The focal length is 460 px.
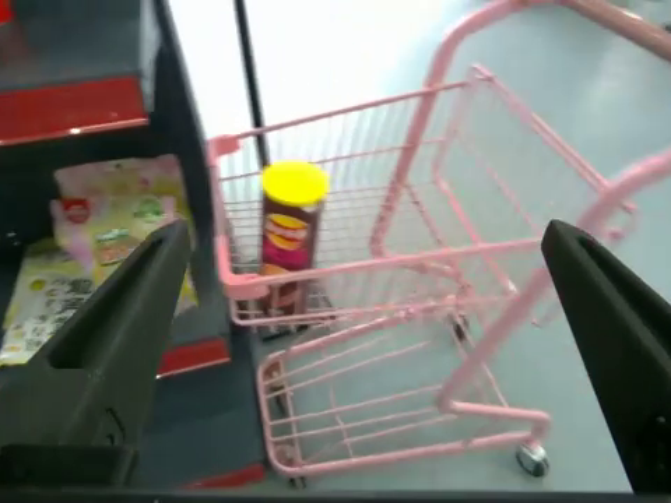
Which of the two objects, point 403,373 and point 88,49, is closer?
point 88,49

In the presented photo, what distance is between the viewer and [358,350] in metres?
1.24

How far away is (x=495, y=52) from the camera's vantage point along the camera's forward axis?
268.9cm

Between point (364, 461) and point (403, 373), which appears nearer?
point (364, 461)

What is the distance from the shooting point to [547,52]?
8.888 ft

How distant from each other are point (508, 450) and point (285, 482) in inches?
21.63

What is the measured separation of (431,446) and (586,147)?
164.2 cm

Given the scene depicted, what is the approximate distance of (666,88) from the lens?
2.43 meters

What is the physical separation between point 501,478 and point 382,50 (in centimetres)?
224.4

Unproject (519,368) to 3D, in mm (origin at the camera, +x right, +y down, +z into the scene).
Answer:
(503, 322, 1267)

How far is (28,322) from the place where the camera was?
26.62 inches

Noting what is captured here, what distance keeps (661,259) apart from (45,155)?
178.4 centimetres

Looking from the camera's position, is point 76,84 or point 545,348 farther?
point 545,348

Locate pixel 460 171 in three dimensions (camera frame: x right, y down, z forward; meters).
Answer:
(0.512, -0.332, 1.898)

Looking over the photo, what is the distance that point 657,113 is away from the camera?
2.27 m

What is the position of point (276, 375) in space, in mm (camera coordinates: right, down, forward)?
(-146, 298, 1094)

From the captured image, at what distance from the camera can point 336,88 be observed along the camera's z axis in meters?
2.34

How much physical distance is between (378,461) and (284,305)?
22.97 inches

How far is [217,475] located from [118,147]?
26.61 inches

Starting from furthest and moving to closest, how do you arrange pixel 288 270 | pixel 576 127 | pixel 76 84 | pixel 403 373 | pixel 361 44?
pixel 361 44, pixel 576 127, pixel 403 373, pixel 288 270, pixel 76 84

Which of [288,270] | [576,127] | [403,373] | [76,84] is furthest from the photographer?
[576,127]

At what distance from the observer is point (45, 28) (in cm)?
45.7

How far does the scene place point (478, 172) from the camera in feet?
6.20
